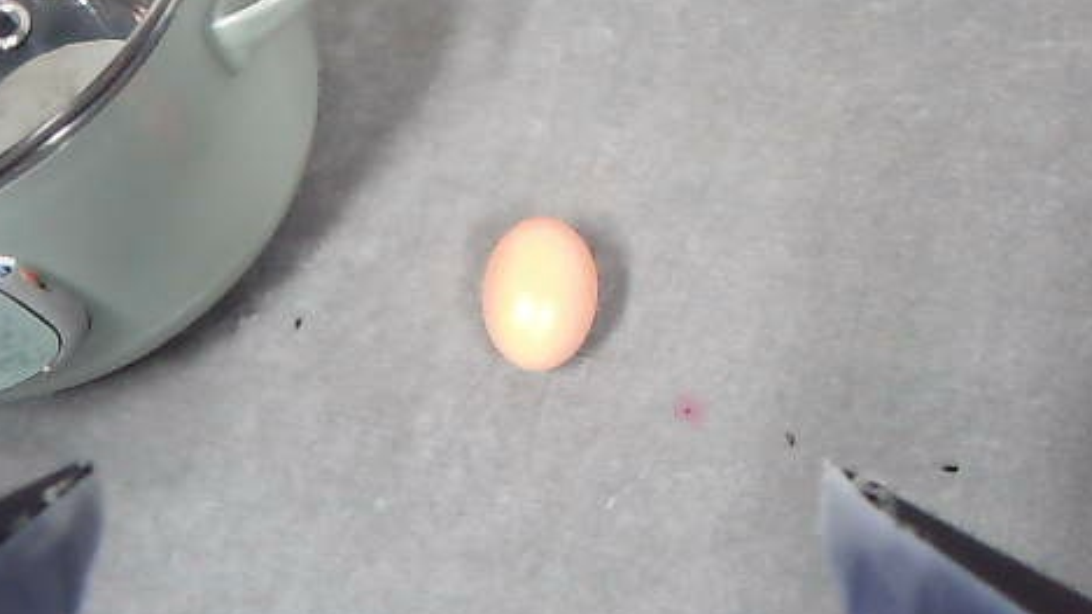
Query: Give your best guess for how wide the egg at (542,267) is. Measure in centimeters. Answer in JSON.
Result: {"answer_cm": 4.2}
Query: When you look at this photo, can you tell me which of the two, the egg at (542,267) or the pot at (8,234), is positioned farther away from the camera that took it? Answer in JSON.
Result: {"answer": "egg"}
